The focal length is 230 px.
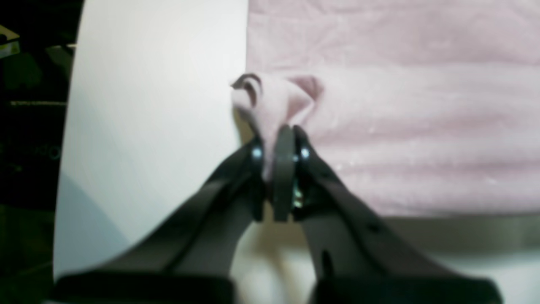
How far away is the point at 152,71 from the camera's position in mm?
217

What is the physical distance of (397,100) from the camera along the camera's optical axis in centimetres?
18.6

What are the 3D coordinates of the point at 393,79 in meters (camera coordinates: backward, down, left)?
(-0.191, -0.063, -0.100)

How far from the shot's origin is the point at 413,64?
7.61 inches

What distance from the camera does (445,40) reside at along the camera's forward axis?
19.1 cm

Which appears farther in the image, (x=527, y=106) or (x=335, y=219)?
(x=527, y=106)

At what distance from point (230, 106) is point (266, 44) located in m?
0.06

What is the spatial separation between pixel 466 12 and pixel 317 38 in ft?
0.42

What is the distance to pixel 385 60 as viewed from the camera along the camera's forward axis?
0.640 ft

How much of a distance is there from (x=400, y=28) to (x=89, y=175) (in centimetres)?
30.9

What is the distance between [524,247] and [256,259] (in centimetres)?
21.9

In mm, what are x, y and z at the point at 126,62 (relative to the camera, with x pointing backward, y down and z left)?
(-220, -89, 143)

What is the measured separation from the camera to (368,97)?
186 millimetres

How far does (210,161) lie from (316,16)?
0.523 ft

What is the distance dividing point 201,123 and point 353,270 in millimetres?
181

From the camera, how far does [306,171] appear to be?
9.3 centimetres

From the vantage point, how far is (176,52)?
217 mm

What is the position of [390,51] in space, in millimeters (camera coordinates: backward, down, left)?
(-195, -88, -99)

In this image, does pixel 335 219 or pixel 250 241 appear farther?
pixel 250 241

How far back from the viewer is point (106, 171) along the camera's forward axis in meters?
0.21
